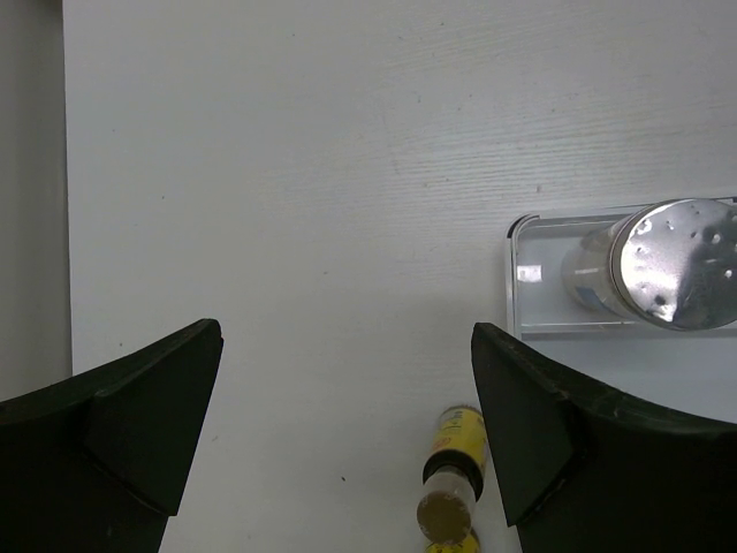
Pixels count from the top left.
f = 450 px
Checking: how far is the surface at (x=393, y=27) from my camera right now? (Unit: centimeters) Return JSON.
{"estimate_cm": 39.5}

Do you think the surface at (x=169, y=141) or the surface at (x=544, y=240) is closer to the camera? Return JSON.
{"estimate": "surface at (x=544, y=240)"}

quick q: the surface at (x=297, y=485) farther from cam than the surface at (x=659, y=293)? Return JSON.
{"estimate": true}

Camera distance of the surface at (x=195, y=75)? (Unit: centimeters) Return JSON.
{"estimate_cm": 45.4}

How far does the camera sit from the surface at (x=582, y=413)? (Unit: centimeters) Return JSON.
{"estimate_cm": 7.5}

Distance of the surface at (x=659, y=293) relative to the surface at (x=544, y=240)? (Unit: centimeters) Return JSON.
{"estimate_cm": 15.8}

